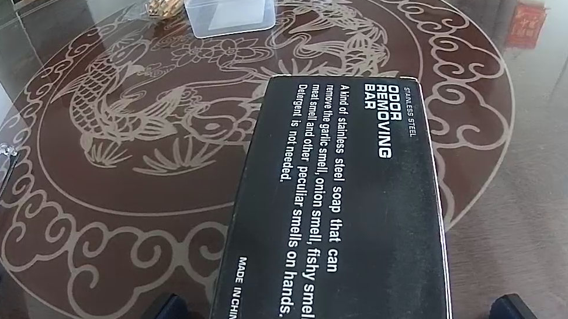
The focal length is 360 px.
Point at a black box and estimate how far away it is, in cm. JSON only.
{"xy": [331, 286], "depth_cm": 8.7}
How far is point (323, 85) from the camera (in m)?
0.13
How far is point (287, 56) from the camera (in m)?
0.22
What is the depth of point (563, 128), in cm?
18.0
